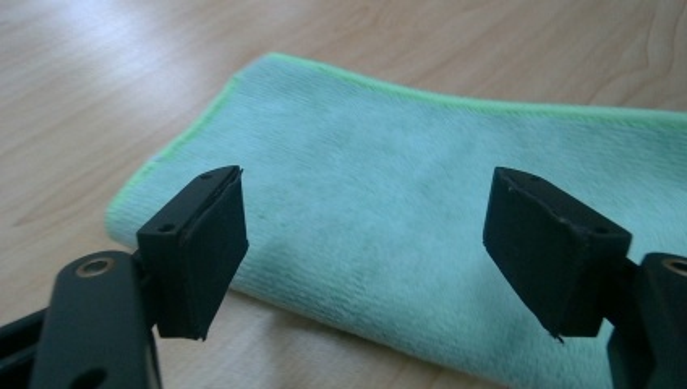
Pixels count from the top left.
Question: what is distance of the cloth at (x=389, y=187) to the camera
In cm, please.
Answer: Roughly 15.1cm

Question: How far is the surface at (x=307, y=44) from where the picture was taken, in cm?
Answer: Roughly 21.9cm

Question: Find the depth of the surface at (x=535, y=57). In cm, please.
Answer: Roughly 21.1cm

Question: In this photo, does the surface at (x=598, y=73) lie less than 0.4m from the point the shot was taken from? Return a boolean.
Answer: True

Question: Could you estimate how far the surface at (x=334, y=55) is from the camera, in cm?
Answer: Roughly 21.2cm

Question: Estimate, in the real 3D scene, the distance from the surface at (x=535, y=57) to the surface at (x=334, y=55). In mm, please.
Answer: Roughly 121mm

